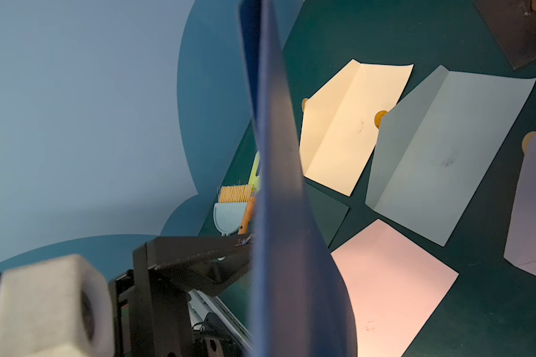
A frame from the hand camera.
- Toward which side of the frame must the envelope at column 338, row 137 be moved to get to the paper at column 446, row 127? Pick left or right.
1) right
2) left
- 1
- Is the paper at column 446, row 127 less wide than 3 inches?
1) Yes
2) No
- 2
